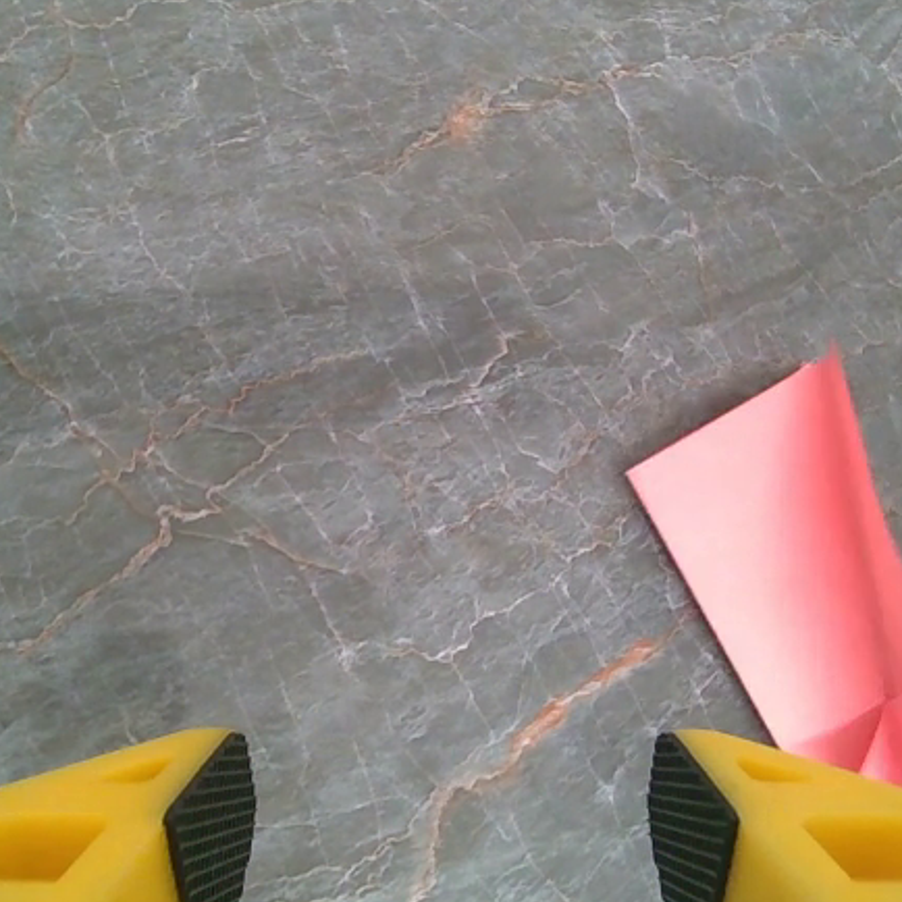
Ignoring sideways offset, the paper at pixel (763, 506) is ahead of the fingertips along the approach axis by 0.156 meters.
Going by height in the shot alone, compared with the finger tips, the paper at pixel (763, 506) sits higher.
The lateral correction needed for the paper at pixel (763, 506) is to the right.
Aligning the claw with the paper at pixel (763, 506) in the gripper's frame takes 0.097 meters right and 0.050 meters down.
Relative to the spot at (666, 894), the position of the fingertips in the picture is higher.
